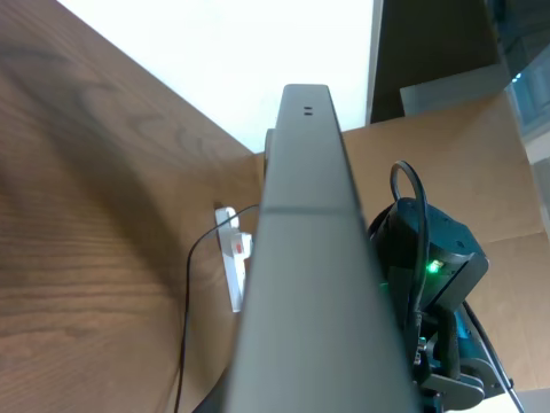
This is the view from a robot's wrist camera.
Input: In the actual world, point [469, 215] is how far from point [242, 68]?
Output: 29.6in
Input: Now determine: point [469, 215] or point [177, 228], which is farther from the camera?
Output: Point [469, 215]
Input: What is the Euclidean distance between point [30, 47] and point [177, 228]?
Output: 11.5in
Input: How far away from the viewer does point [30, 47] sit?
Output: 14.2in
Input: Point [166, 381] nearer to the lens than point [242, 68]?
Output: Yes
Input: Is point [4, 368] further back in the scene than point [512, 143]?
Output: No
